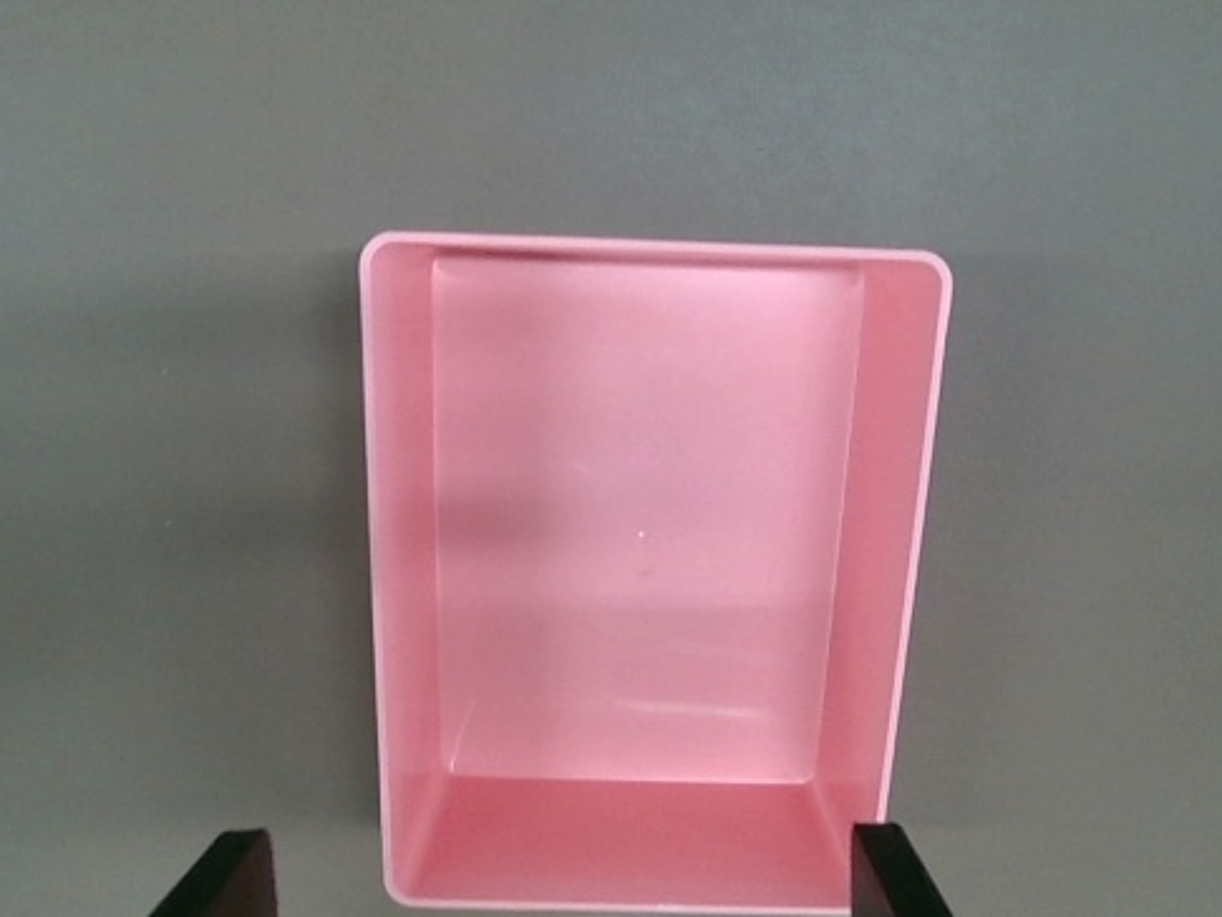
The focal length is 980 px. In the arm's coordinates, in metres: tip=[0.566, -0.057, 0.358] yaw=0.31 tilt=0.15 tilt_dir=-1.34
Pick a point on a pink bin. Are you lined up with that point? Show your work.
Pink bin: pixel (653, 452)
Going straight down, the gripper lands at: (608, 422)
Offset right in the picture ≈ 0.024 m
Offset up in the picture ≈ -0.017 m
Picture right, in the arm's axes = (cos(yaw), sin(yaw)) = (cos(0.31), sin(0.31)) = (0.952, 0.305)
Picture up, in the arm's axes = (-sin(yaw), cos(yaw)) = (-0.305, 0.952)
Move = offset right × picture right + offset up × picture up = 0.024 × (0.952, 0.305) + (-0.017) × (-0.305, 0.952) = (0.028, -0.009) m
Goal = tip + move = (0.566, -0.057) + (0.028, -0.009) = (0.594, -0.066) m
Distance to move = √(0.028² + (-0.009)²) = 0.029 m
Lined up (within 0.02 m)? 0.029 ≥ 0.02, so no
